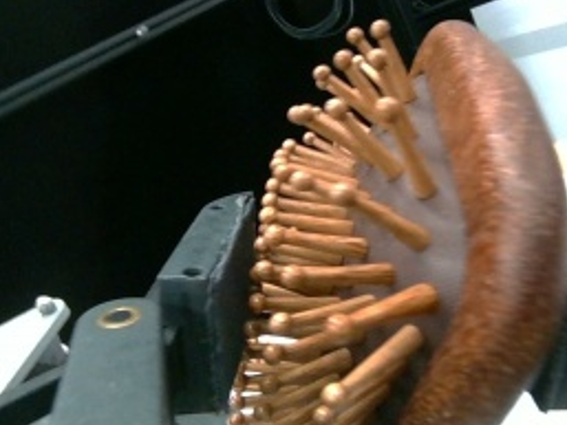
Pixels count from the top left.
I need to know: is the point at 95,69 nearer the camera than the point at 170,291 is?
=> No.
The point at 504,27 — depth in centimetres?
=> Roughly 145.1 cm.
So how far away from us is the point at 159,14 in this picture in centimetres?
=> Roughly 116.6 cm.
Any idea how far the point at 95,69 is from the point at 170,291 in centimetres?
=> Roughly 117.0 cm.
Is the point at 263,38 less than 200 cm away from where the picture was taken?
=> Yes.
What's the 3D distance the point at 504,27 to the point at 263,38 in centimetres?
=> Roughly 76.8 cm.
